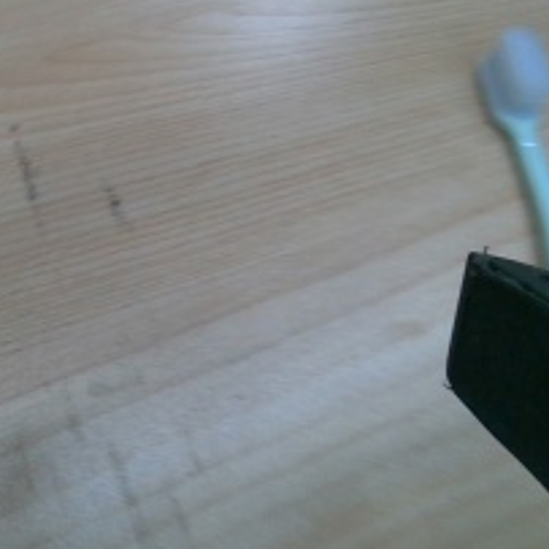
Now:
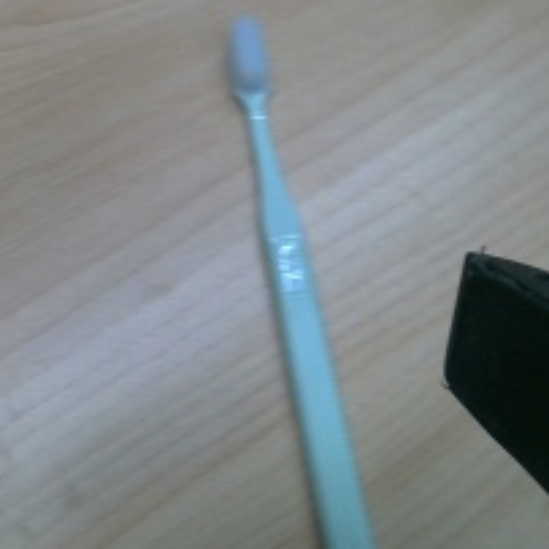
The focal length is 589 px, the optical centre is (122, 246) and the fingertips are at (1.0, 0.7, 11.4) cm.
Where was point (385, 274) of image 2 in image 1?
out of view
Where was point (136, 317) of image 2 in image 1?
[378, 361]
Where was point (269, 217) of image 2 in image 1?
out of view
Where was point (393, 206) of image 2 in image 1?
out of view
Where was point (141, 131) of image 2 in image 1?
[375, 140]
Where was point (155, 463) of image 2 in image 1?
out of view
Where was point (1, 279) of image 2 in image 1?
[188, 281]
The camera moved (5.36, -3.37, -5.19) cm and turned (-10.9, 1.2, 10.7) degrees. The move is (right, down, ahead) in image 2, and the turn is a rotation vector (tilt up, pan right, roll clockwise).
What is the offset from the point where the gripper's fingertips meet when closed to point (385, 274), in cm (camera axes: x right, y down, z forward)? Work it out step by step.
Match in image 1: out of view, so can't triangulate
Depth: about 18.8 cm
Right of the camera = (x - centre x) * depth / focal length = (385 - 122) * 18.8 / 589 = 8.4 cm
Down from the camera = (y - centre y) * depth / focal length = (274 - 246) * 18.8 / 589 = 0.9 cm
From the fingertips = (right, down, depth) - fingertips = (8.4, 0.9, 18.8) - (1.0, 0.7, 11.4) = (7.4, 0.2, 7.4) cm
If I closed now, would that point be between the fingertips? no
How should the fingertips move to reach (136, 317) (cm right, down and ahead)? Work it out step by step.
Match in image 1: (378, 361)
Lens distortion: small
With the camera's turn undone = (378, 361) rotated by (10.9, -1.2, -10.7) degrees = (367, 201)
Parallax in x = 367 - 136 = 231 px
Pixels from centre = 367 - 122 = 245 px
Depth = (focal length * move right - pixels from centre * move ahead) / parallax = (589 * 5.36 - 245 * (-5.19)) / 231 = (3157.04 - (-1271.55)) / 231 = 4428.59 / 231 = 19.2 cm
Right of the camera = (x - centre x) * depth / focal length = (136 - 122) * 19.2 / 589 = 0.5 cm
Down from the camera = (y - centre y) * depth / focal length = (317 - 246) * 19.2 / 589 = 2.3 cm
From the fingertips = (right, down, depth) - fingertips = (0.5, 2.3, 19.2) - (1.0, 0.7, 11.4) = (-0.5, 1.6, 7.8) cm
If I closed now, would that point be between the fingertips? no
